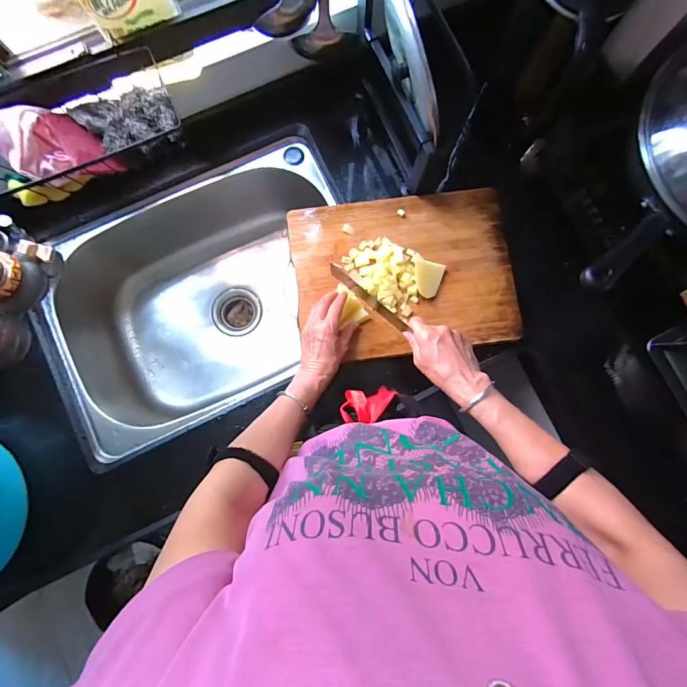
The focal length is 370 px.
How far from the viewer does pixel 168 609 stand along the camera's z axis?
239mm

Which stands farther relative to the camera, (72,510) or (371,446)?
(72,510)

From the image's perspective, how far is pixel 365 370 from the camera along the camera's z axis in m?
0.690

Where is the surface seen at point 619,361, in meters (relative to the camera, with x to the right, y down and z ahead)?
(0.560, 0.036, 0.747)

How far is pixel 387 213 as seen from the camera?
641 mm

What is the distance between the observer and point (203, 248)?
0.855 m

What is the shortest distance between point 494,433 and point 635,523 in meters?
0.145

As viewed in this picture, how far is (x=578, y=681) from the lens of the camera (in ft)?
0.550

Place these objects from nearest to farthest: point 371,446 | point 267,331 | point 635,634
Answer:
1. point 635,634
2. point 371,446
3. point 267,331

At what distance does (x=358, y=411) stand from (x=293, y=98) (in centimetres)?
78.1

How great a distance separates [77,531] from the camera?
2.125ft

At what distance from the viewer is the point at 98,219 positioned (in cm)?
66.4

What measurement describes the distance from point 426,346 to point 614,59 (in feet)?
1.988

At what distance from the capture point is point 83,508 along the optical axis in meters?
0.653

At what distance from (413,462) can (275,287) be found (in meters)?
0.627

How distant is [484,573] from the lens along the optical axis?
21.0 centimetres

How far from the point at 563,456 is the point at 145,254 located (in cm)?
93.9

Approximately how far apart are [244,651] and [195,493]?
196mm

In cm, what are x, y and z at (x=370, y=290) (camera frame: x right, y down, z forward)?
(4.6, -8.9, 61.6)

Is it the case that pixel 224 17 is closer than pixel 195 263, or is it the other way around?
pixel 224 17

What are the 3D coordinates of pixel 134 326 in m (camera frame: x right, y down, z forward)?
(-0.466, -0.037, 0.822)

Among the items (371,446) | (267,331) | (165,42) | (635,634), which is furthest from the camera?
(267,331)
